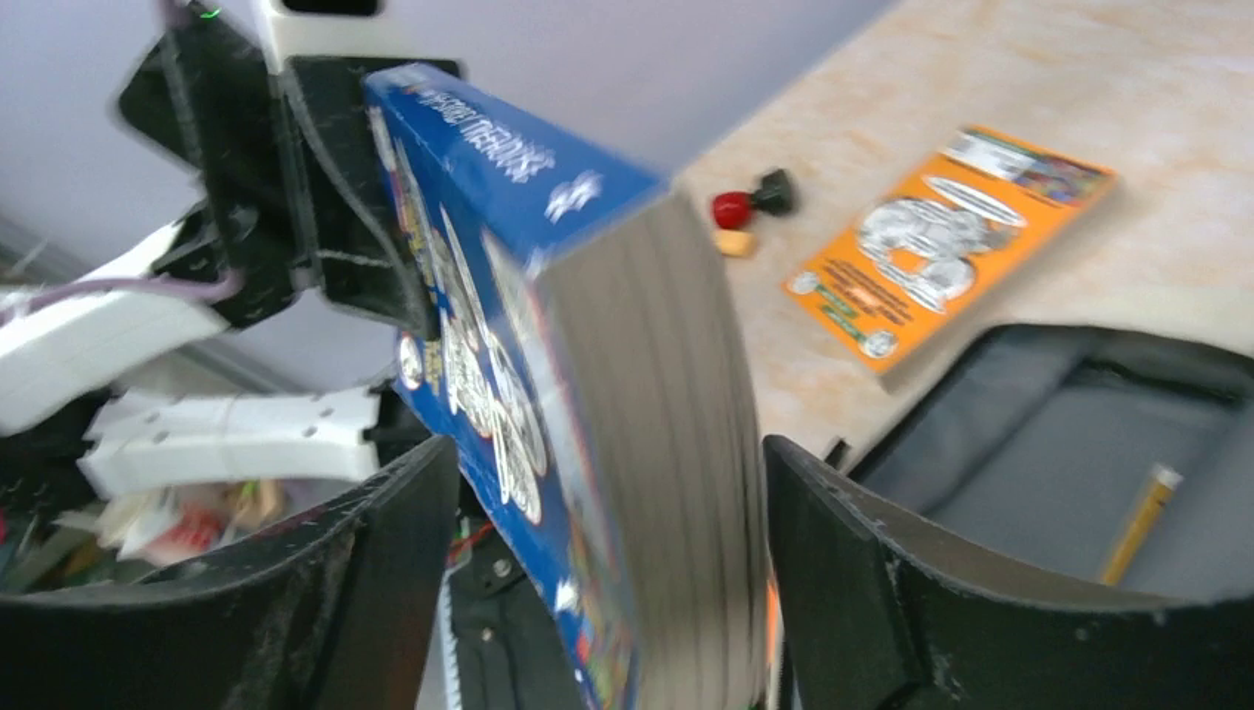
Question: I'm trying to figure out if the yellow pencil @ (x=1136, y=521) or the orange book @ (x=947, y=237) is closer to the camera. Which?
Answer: the yellow pencil

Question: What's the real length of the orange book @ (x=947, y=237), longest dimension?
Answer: 0.205 meters

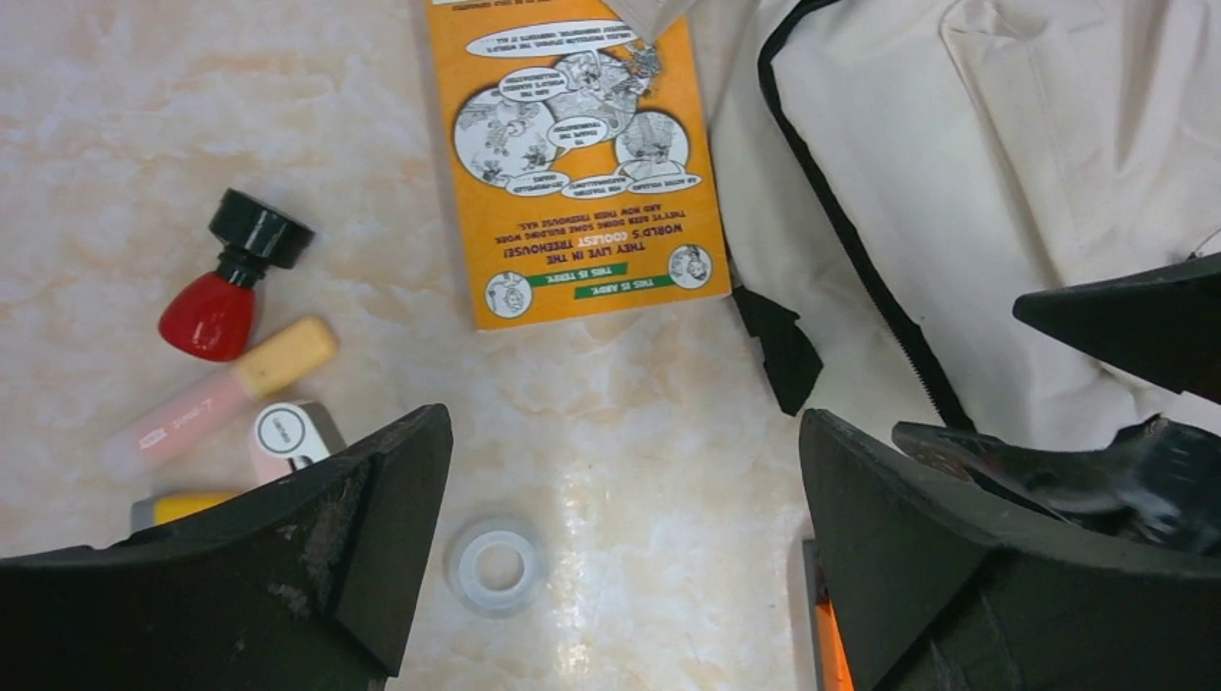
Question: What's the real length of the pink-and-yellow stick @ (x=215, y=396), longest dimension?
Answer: 0.126 meters

